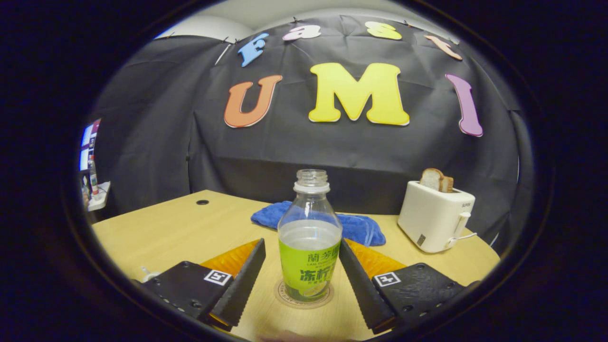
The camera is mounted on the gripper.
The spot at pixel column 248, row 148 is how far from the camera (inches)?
around 25.1in

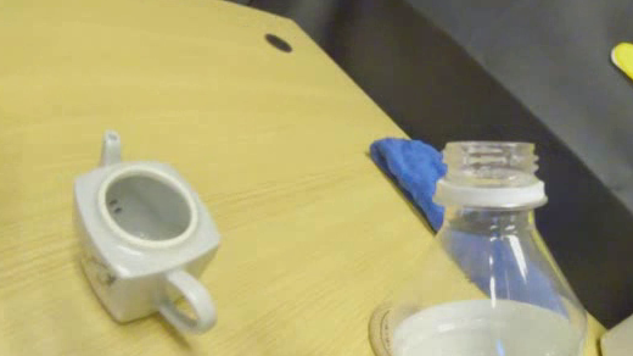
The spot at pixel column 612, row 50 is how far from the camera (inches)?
around 18.1in

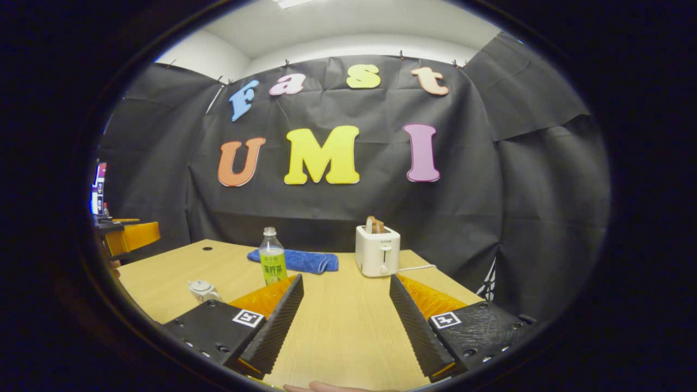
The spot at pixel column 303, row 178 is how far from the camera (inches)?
around 30.8in

